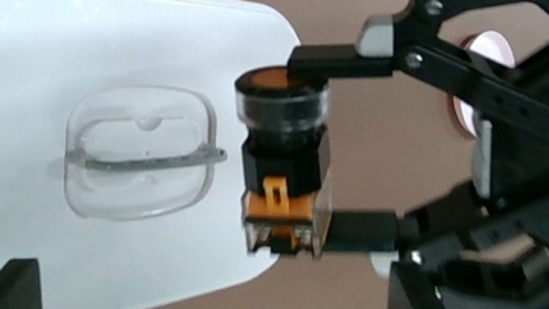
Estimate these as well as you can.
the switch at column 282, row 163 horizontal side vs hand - right
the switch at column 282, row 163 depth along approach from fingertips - 0.06 meters
